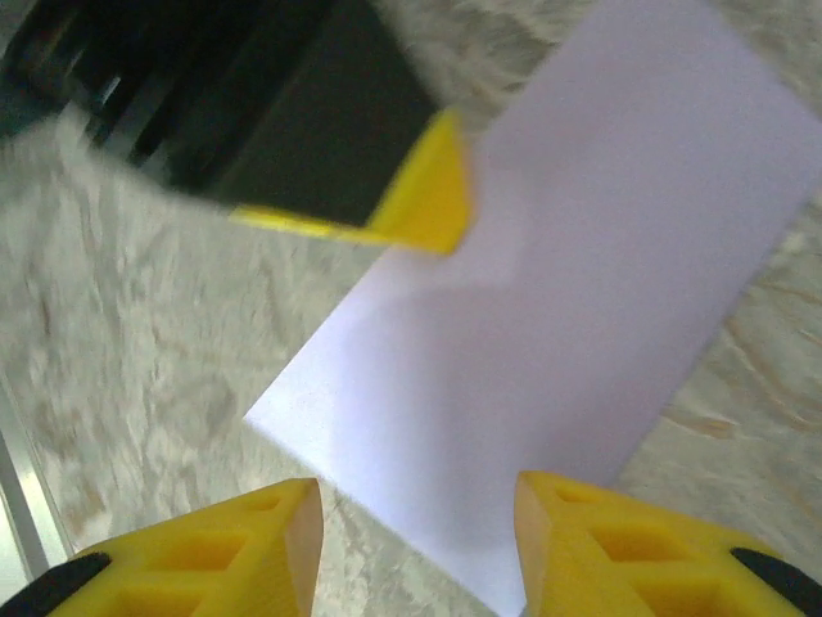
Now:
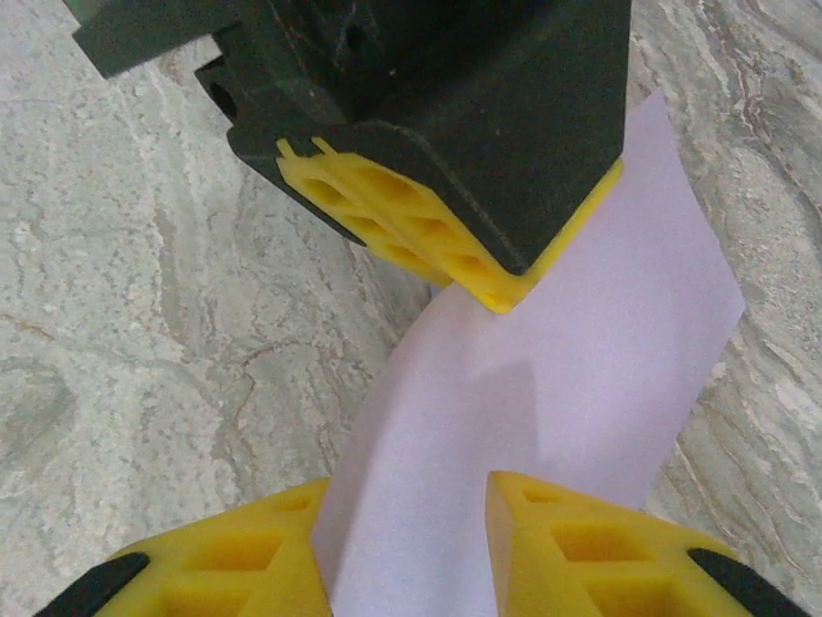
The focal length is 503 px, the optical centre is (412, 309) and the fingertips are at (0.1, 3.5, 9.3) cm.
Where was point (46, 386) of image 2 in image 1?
[221, 390]
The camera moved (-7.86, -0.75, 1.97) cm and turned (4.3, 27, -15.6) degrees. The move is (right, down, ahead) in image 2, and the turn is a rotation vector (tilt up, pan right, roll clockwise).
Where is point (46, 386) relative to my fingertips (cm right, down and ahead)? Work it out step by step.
In image 1: (221, 390)
Lens distortion: small
With the camera's turn undone = (221, 390) rotated by (-4.3, -27, 15.6) degrees = (-177, 351)
Disparity in x = -177 - 46 = -223 px
Pixels from centre = -177 - 412 = -589 px
Depth = (focal length * move right - pixels from centre * move ahead) / disparity = (503 * (-7.86) - (-589) * 1.97) / (-223) = (-3953.58 - (-1160.33)) / (-223) = -2793.25 / (-223) = 12.5 cm
Right of the camera = (x - centre x) * depth / focal length = (46 - 412) * 12.5 / 503 = -9.1 cm
Down from the camera = (y - centre y) * depth / focal length = (386 - 309) * 12.5 / 503 = 1.9 cm
Offset = (right, down, depth) - fingertips = (-9.1, 1.9, 12.5) - (0.1, 3.5, 9.3) = (-9.2, -1.6, 3.2) cm
If I closed now, would that point be between the fingertips? no
